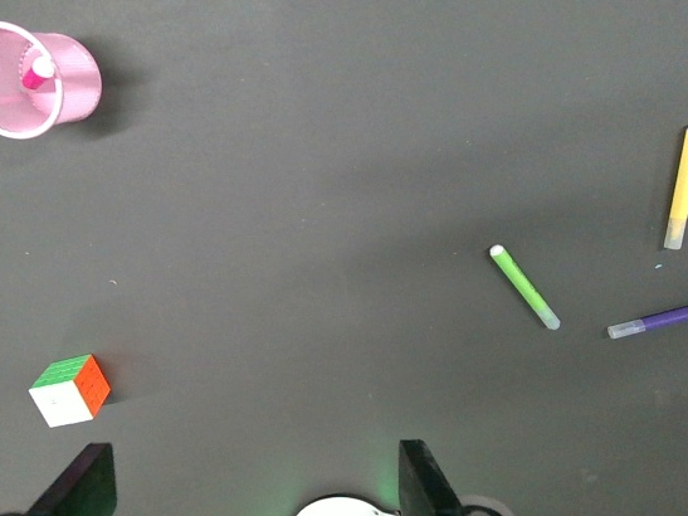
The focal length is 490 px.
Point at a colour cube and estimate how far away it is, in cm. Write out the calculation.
Location: (69, 389)
Endpoints: (56, 362), (85, 421)
Apparent span = sqrt((85 - 56)**2 + (421 - 362)**2) = 66 px
Physical span ~ 8.6 cm
Depth = focal length * physical span / apparent span = 490 * 8.6 / 66 = 63.8 cm
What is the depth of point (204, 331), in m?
0.611
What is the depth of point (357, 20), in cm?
45.8
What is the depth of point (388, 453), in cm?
68.0
